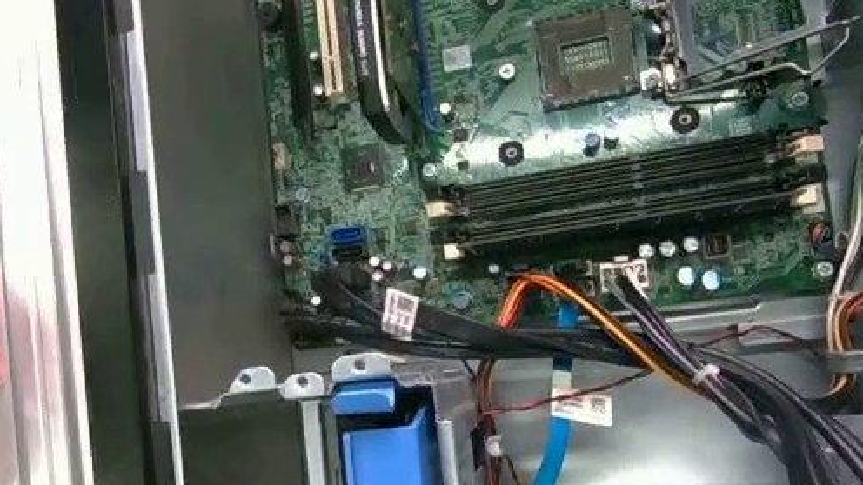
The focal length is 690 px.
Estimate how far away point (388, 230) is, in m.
0.342
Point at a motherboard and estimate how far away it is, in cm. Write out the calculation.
Pixel: (580, 98)
Edges: (270, 116), (823, 116)
Span in pixels = 823 − 270 = 553 px
Actual span ≈ 25.2 cm
Distance from the camera = focal length × actual span ÷ span in pixels = 690 × 25.2 ÷ 553 = 31.4 cm
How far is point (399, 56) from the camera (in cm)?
28.8
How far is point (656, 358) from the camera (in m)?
0.253
